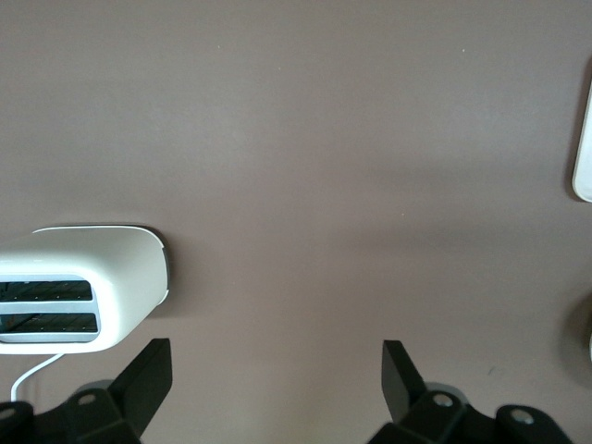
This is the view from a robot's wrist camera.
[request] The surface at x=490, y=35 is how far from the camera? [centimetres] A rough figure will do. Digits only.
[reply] 49
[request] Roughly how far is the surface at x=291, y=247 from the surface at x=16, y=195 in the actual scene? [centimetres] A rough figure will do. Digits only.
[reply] 43
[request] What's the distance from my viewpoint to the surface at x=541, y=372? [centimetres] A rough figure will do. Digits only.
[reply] 60
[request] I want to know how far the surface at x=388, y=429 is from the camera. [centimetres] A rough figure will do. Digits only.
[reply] 9
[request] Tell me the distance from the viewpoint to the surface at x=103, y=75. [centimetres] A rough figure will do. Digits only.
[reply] 51
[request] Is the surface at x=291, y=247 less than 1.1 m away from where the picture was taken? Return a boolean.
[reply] true
